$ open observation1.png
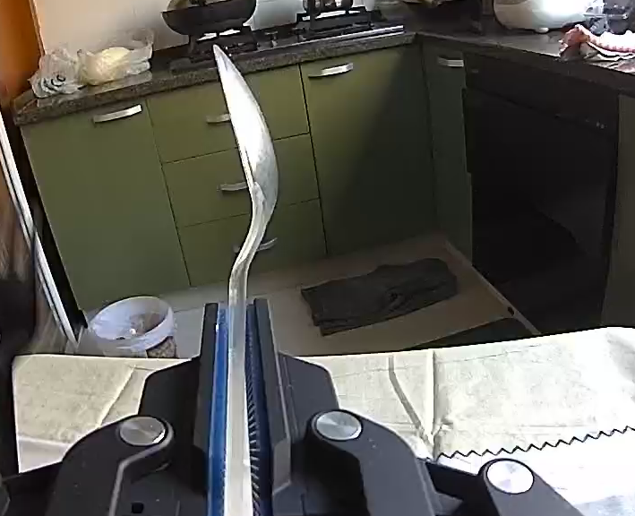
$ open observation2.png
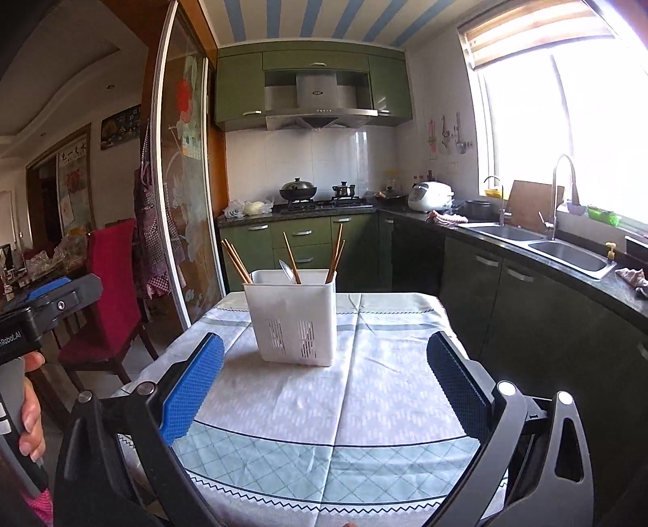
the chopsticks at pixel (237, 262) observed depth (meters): 0.4
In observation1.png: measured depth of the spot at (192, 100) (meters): 1.5
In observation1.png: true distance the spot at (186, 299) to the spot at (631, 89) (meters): 1.5
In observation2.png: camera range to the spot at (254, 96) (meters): 1.6
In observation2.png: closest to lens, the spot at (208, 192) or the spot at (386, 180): spot at (208, 192)
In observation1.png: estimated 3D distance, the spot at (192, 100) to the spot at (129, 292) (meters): 0.7
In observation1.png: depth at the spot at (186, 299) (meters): 1.8
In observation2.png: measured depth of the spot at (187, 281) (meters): 1.2
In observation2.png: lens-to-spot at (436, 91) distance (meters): 1.6
